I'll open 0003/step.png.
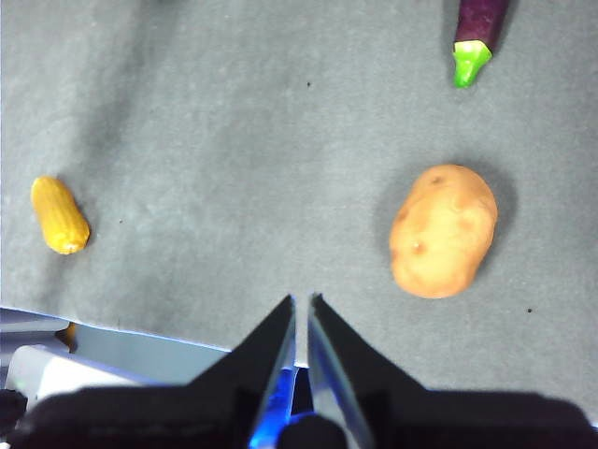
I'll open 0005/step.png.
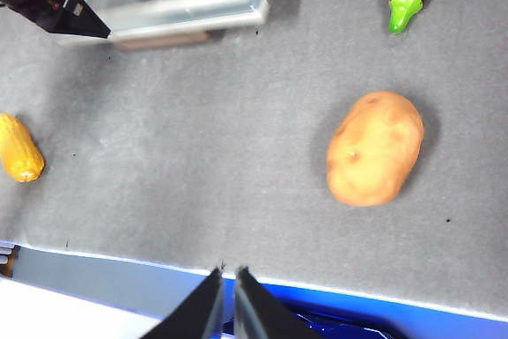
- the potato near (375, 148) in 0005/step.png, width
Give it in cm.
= 6.2
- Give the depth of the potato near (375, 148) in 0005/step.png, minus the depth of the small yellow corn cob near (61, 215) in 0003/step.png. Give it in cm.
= -22.7
